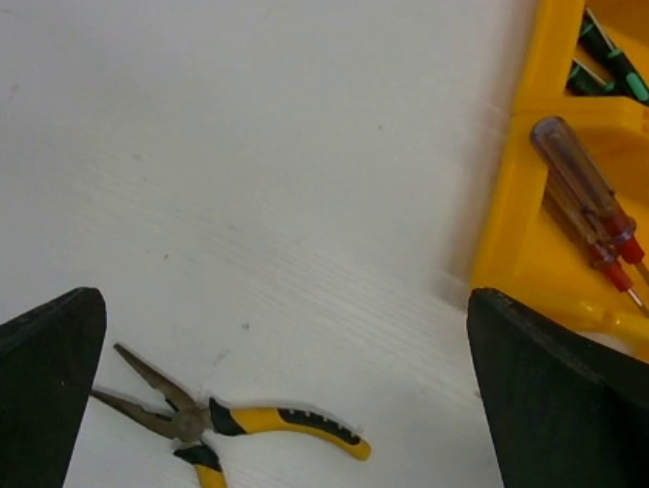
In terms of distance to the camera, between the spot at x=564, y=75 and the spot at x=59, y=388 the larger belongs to the spot at x=564, y=75.
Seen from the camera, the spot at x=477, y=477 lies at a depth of 37.4 cm.
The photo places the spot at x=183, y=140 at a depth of 35.9 cm.
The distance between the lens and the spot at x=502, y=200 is 36.8 cm.
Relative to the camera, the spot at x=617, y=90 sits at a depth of 42.4 cm.
